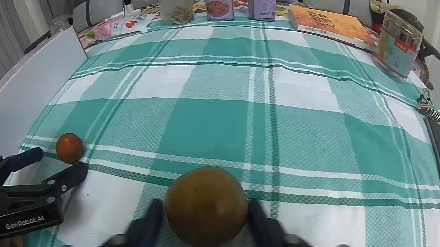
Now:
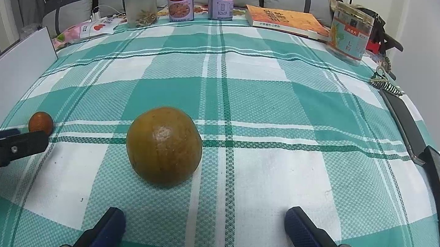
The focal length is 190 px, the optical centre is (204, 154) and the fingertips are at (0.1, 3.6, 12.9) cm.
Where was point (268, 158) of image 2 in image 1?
[312, 216]
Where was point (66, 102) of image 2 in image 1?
[96, 119]
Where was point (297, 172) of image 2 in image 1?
[338, 232]
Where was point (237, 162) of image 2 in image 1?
[281, 220]
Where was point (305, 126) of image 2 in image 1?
[353, 175]
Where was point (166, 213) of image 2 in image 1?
out of view
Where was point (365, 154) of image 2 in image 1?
[404, 207]
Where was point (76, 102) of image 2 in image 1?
[108, 120]
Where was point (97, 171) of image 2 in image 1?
[133, 214]
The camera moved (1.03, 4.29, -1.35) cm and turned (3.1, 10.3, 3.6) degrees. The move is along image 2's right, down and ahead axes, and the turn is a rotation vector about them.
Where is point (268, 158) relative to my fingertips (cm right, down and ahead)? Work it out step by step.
In image 1: (312, 216)
Lens distortion: too large to triangulate
Depth ≈ 13.5 cm
Right of the camera ≈ 4.8 cm
Down from the camera ≈ 0.3 cm
From the fingertips = (right, down, depth) - fingertips = (4.8, 0.3, 13.5) - (0.1, 3.6, 12.9) = (4.7, -3.3, 0.6) cm
Is that point where the fingertips would close? no
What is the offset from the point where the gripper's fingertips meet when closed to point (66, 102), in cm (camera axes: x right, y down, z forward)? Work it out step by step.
In image 1: (96, 119)
Lens distortion: too large to triangulate
Depth ≈ 19.0 cm
Right of the camera ≈ -17.7 cm
Down from the camera ≈ -6.6 cm
From the fingertips = (right, down, depth) - fingertips = (-17.7, -6.6, 19.0) - (0.1, 3.6, 12.9) = (-17.8, -10.2, 6.1) cm
Is that point where the fingertips would close? no
